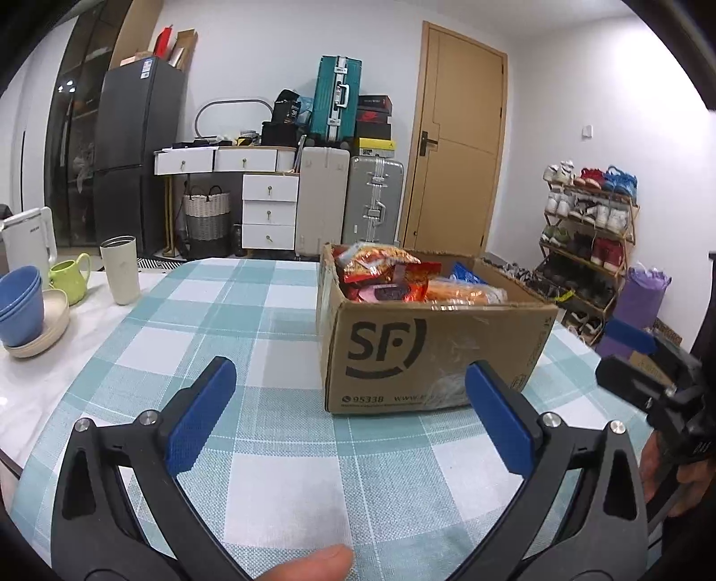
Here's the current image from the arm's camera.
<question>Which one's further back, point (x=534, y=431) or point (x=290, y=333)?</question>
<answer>point (x=290, y=333)</answer>
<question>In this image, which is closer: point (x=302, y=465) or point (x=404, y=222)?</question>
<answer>point (x=302, y=465)</answer>
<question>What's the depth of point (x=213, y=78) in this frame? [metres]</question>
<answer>2.00</answer>
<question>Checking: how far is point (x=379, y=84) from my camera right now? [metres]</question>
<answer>2.45</answer>
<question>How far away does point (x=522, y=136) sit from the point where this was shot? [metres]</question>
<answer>2.64</answer>
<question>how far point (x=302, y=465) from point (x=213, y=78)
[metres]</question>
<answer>3.18</answer>
